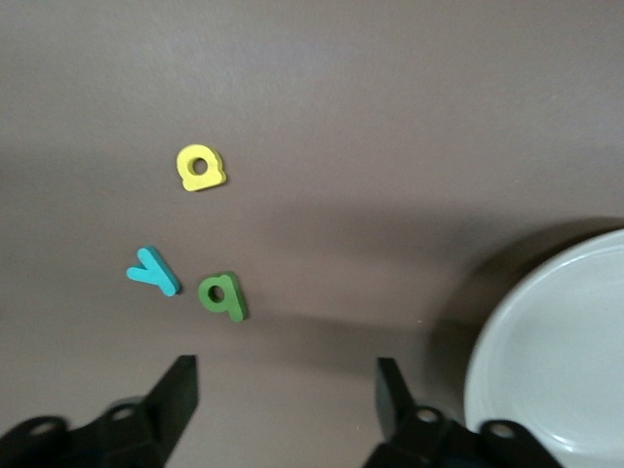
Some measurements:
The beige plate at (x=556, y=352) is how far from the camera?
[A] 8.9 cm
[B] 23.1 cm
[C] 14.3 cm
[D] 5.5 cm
B
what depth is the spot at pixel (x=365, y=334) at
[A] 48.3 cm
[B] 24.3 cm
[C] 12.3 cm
B
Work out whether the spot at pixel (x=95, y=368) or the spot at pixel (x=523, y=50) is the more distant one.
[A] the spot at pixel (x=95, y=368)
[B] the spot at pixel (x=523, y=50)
A
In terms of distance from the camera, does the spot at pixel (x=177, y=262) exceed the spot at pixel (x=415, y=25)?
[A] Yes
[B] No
A
